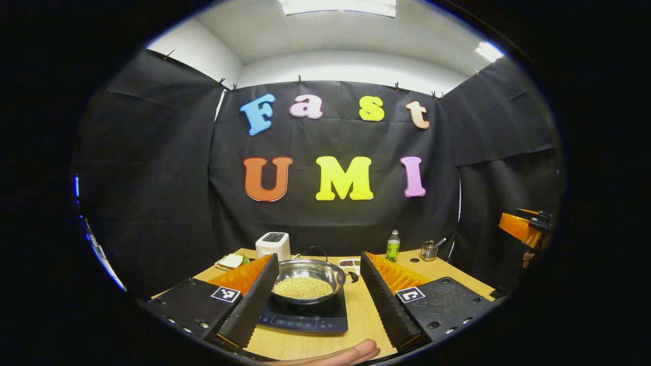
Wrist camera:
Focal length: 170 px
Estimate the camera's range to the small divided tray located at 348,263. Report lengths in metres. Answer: 0.682
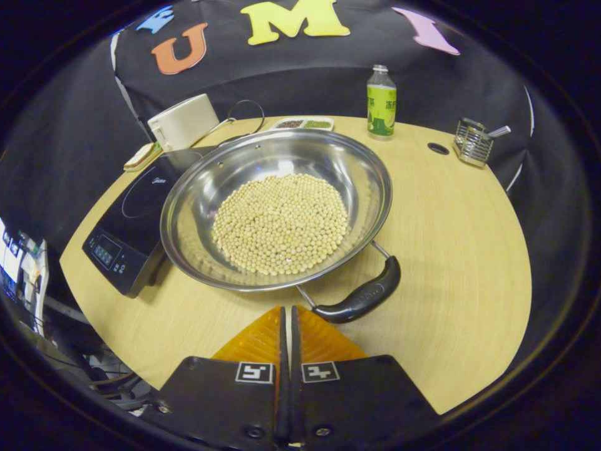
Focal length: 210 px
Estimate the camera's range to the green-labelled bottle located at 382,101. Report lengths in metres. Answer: 0.309
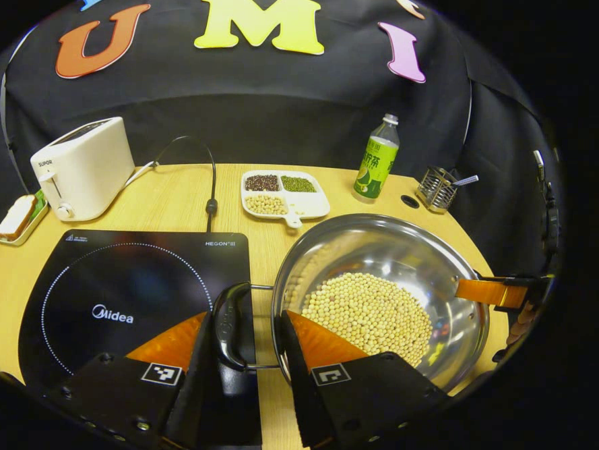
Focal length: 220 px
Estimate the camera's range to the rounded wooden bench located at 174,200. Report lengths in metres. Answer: 0.326
